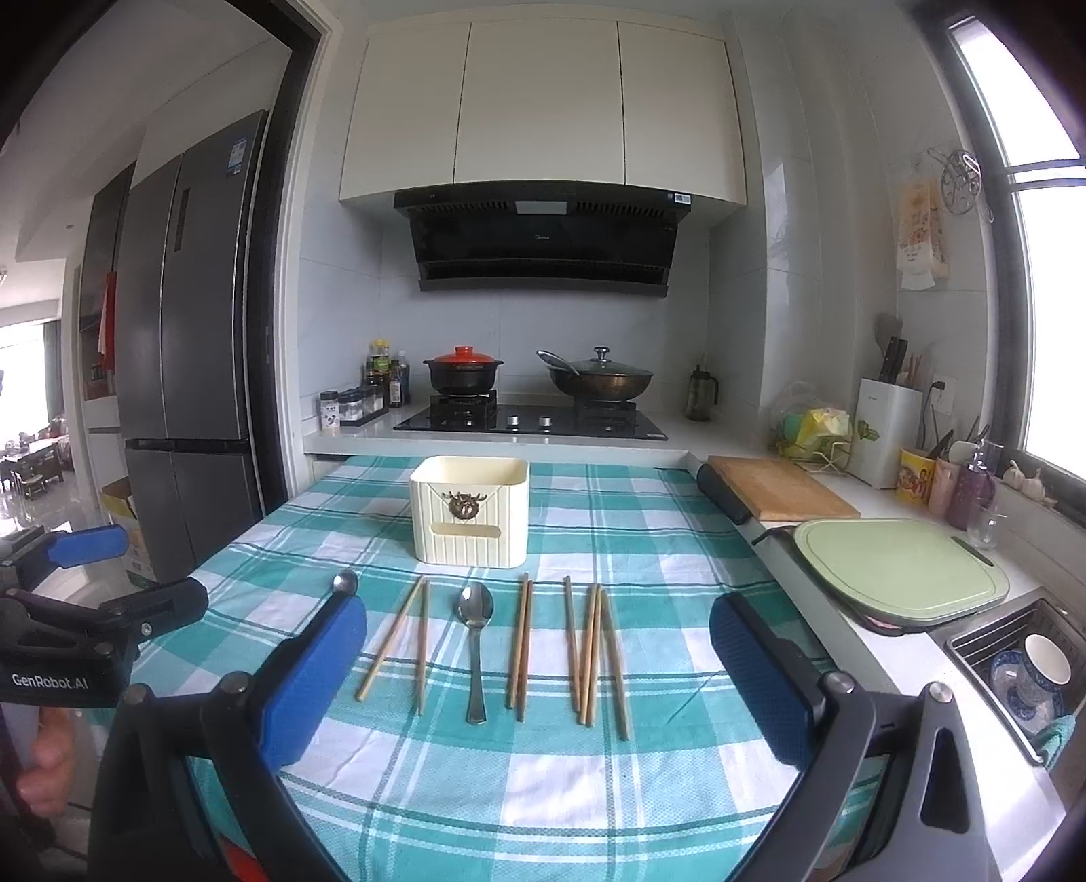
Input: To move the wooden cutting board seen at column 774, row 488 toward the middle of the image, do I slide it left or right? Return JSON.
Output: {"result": "left"}
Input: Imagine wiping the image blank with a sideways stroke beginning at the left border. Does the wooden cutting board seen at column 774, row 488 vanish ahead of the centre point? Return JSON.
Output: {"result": "no"}
